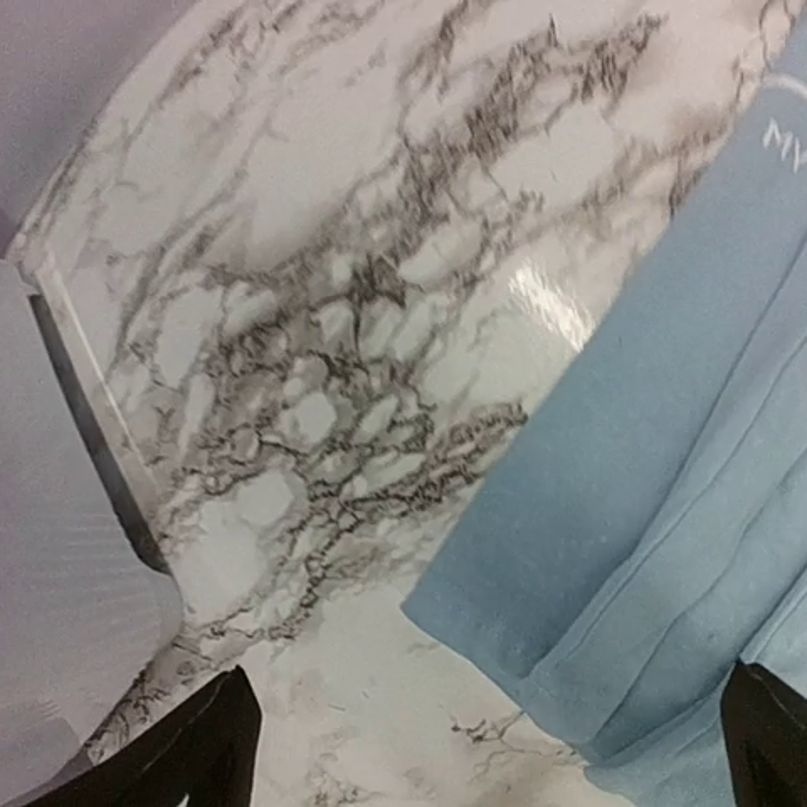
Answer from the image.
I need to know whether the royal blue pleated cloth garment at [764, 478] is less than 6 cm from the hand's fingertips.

No

